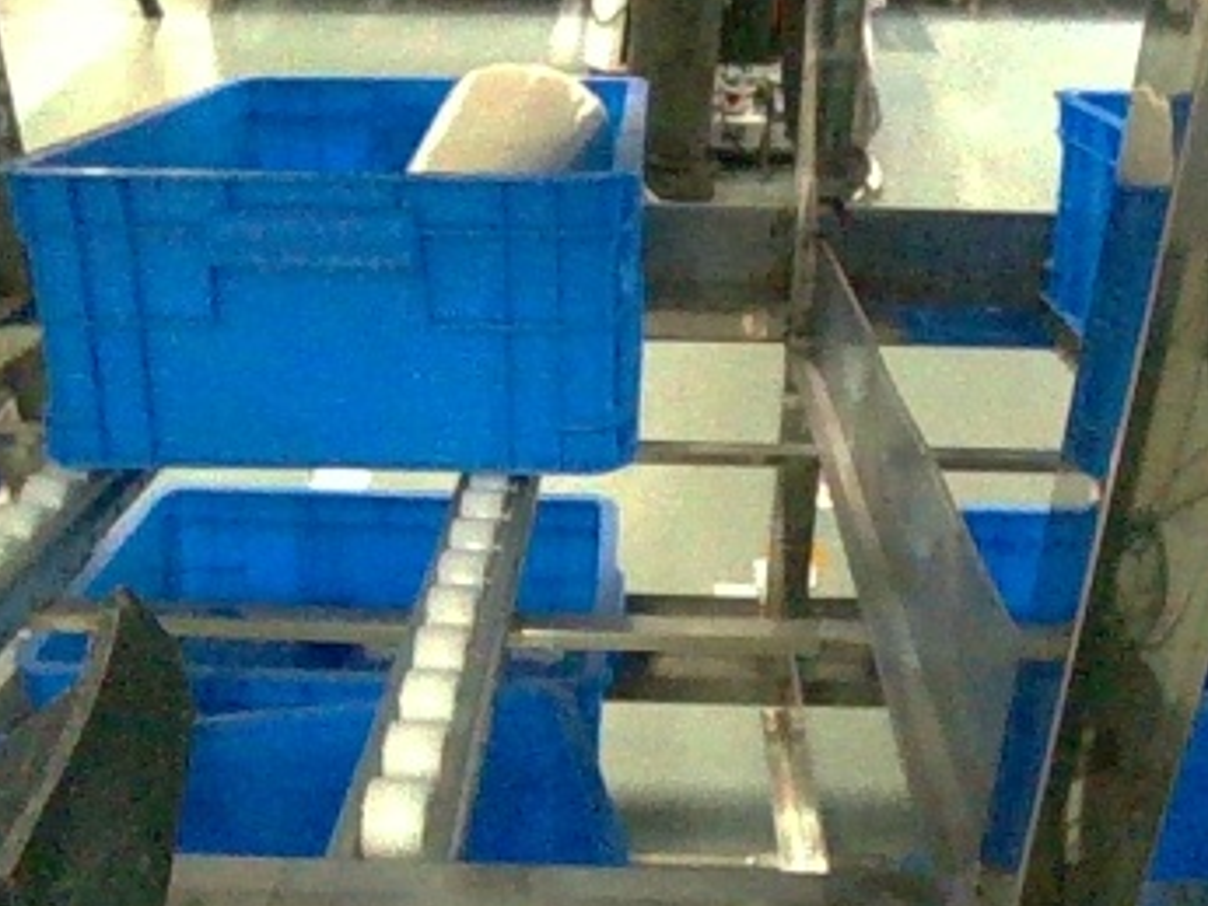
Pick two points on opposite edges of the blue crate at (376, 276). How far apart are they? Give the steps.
Real size ~ 30.8 cm
Opposite edges: (33, 276), (642, 276)
Apparent size = 642 - 33 = 609 px
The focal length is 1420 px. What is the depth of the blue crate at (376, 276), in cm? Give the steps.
Distance from the camera = focal length * real size / apparent size = 1420 * 30.8 / 609 = 71.8 cm
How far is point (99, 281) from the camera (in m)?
0.71
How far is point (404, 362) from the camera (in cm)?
72.4
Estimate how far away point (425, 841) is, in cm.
49.6
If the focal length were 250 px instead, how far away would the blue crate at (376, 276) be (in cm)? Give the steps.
Distance from the camera = focal length * real size / apparent size = 250 * 30.8 / 609 = 12.6 cm
